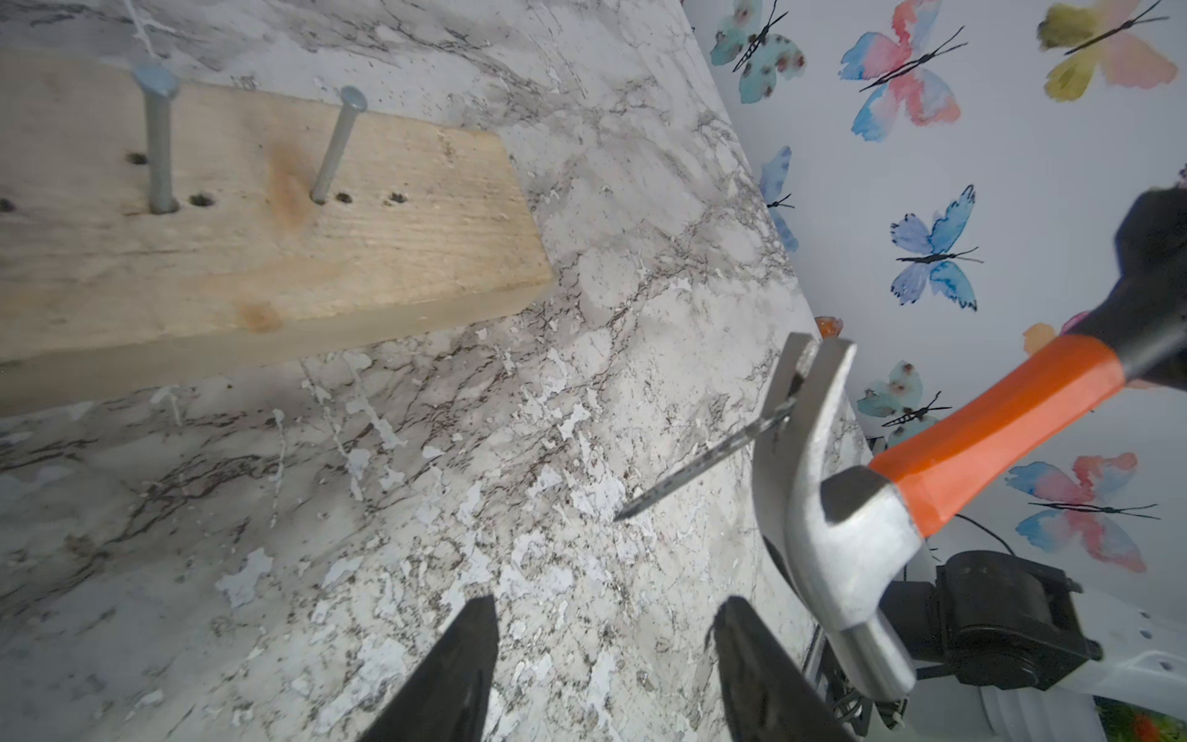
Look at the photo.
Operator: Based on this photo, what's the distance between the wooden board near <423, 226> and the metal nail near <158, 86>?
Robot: 8.9 cm or so.
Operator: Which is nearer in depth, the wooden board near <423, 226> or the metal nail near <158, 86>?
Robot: That would be the metal nail.
